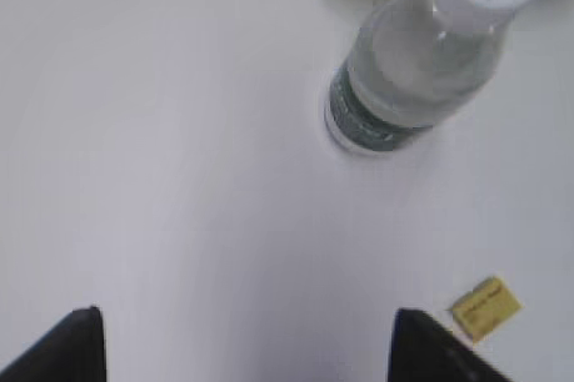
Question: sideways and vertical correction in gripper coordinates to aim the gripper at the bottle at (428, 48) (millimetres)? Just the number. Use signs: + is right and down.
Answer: [+74, -37]

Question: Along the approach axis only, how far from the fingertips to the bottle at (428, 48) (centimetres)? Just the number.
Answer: 14.8

